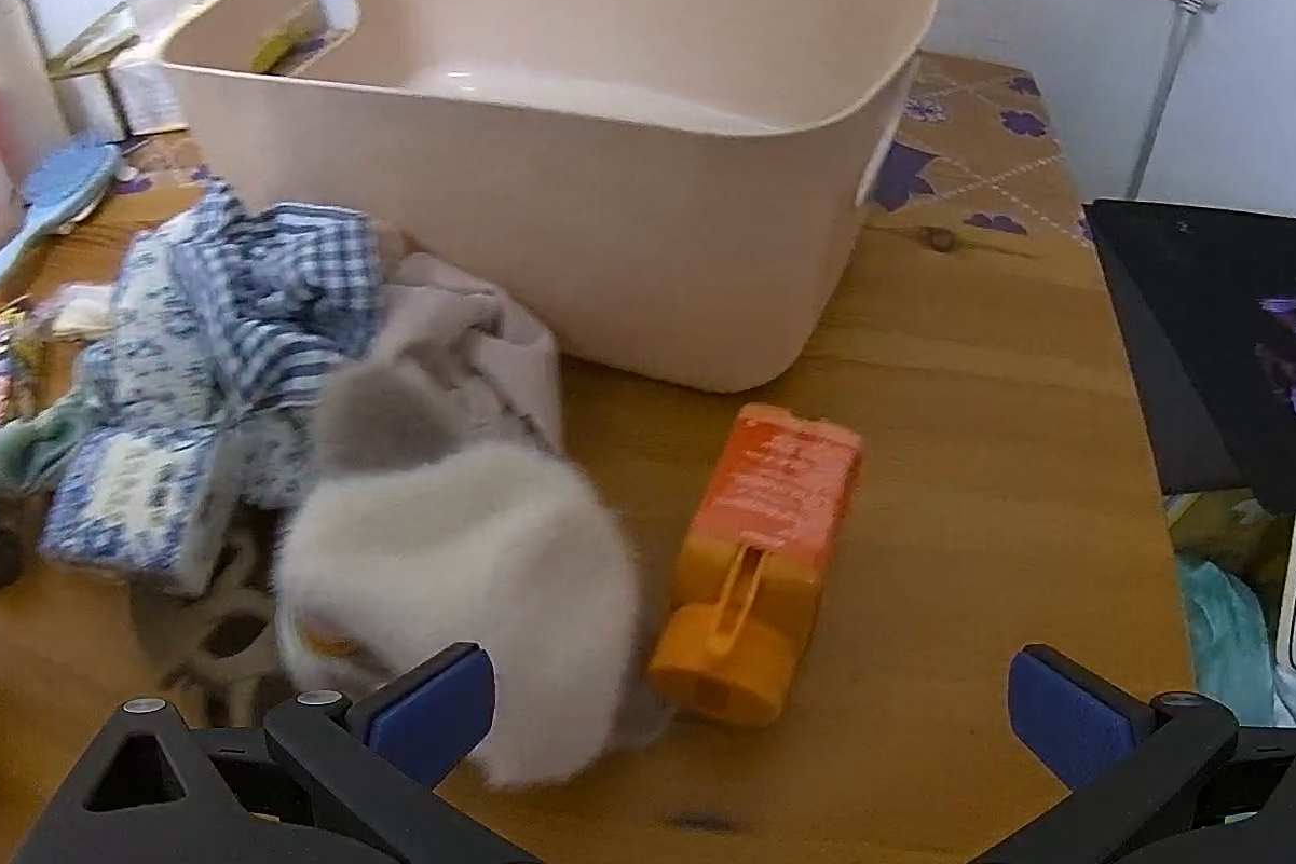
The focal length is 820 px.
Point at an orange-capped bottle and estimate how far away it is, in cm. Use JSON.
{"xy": [758, 547], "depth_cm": 18.0}
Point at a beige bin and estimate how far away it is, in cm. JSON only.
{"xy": [698, 202], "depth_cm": 18.6}
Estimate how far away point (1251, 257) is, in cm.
43.1
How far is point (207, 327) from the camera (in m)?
0.186
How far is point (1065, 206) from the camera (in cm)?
34.7
